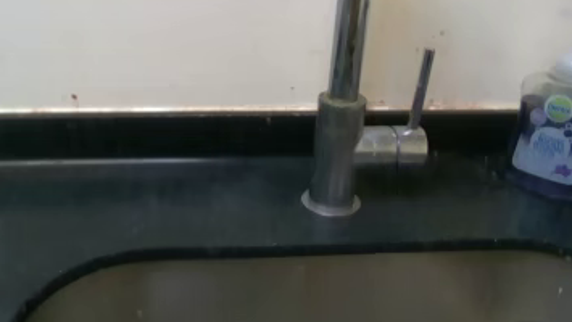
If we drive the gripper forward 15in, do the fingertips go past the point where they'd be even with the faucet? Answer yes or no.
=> yes
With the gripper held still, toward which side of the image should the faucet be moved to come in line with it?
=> left
